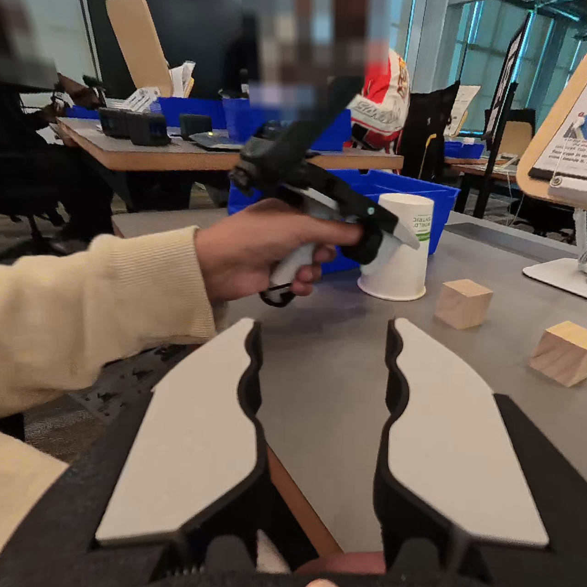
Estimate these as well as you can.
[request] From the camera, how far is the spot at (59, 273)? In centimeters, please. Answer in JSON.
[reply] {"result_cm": 28.4}
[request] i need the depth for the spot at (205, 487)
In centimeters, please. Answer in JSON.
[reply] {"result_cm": 6.5}
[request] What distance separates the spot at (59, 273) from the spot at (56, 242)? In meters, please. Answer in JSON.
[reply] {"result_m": 2.425}
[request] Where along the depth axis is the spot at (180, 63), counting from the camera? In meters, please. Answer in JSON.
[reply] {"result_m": 3.701}
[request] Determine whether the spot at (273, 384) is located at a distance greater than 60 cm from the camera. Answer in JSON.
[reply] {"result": false}
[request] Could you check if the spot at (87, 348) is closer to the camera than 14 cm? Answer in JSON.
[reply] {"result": false}
